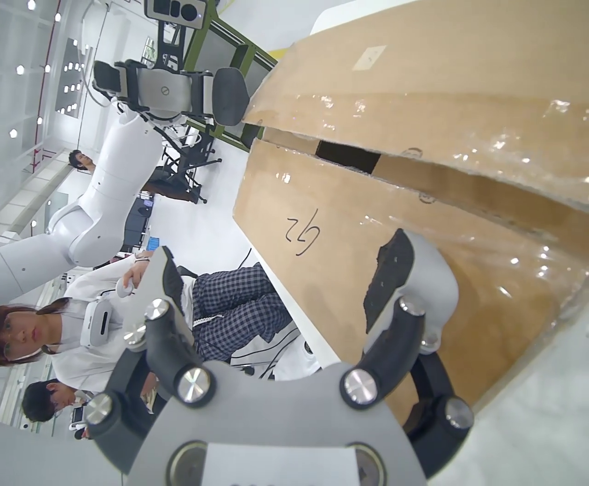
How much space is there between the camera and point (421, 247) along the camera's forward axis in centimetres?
8.8

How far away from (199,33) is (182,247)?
259.6 centimetres

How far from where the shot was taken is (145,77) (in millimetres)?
226

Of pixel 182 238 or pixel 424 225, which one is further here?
pixel 182 238

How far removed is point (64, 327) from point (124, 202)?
2.208 feet

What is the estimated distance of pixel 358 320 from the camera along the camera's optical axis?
0.472ft

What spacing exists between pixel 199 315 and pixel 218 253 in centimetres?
140.7

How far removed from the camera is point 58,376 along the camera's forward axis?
27.59 inches

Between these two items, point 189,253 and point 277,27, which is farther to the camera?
point 189,253

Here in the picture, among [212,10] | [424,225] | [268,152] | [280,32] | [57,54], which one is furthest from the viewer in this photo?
[57,54]

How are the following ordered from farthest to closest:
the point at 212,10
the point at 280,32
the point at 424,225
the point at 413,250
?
the point at 280,32
the point at 212,10
the point at 424,225
the point at 413,250

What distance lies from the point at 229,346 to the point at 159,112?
2.644 ft

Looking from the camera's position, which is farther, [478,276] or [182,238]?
[182,238]

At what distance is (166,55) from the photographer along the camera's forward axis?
27.6cm

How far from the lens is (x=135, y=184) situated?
408 millimetres

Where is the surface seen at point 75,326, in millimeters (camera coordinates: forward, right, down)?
(748, -751, 318)

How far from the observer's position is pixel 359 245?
14.8cm

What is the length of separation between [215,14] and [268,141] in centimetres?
154.3

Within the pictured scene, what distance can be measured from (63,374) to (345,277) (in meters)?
1.079

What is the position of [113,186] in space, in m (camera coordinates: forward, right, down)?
(0.390, -0.313, -0.094)

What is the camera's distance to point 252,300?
2.861 feet

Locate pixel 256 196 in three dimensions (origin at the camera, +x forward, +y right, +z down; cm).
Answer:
(28.5, -3.9, -5.2)

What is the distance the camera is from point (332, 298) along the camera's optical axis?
0.164m
